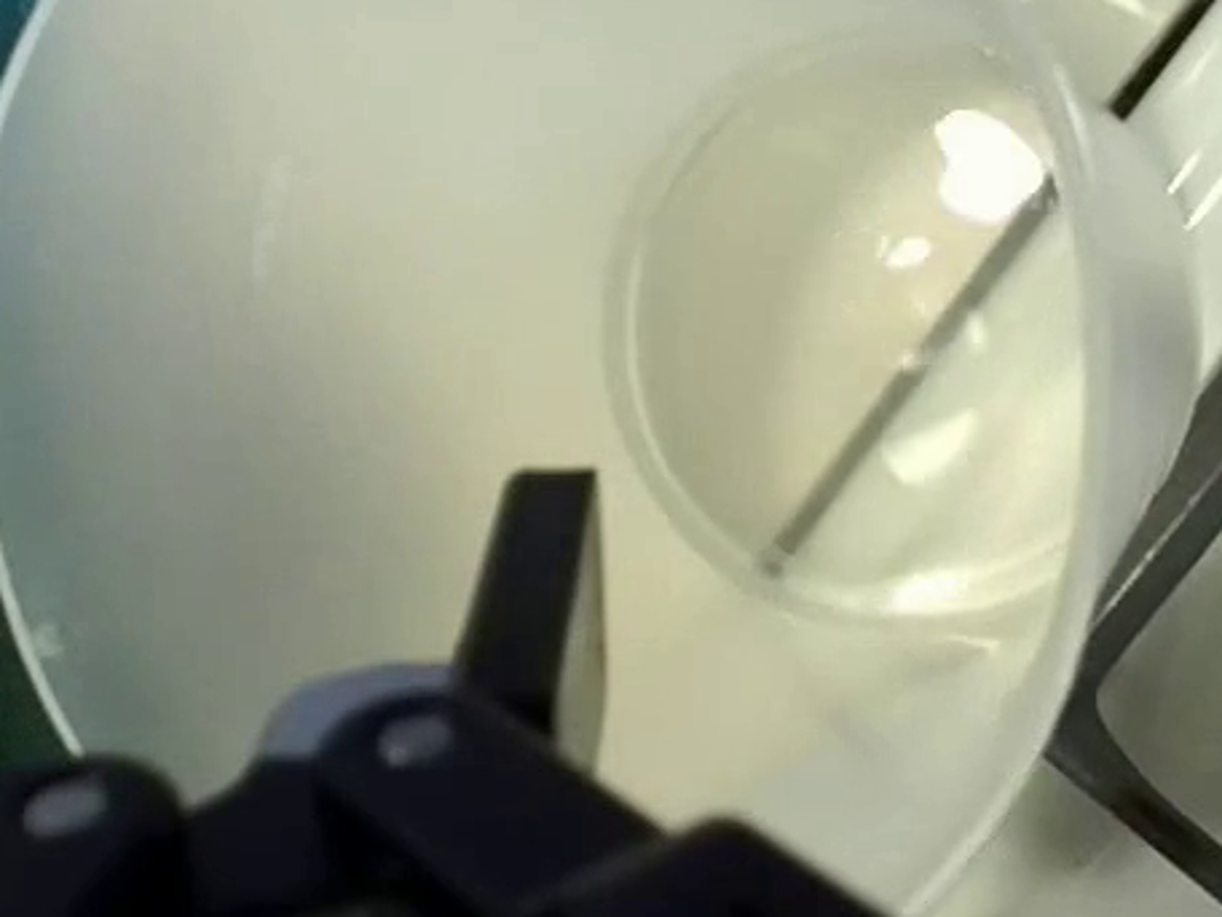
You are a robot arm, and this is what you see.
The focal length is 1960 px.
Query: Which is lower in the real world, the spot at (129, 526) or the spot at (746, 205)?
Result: The spot at (746, 205)
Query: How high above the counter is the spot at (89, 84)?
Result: 7.4 inches
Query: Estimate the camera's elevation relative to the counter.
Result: 14.5 inches
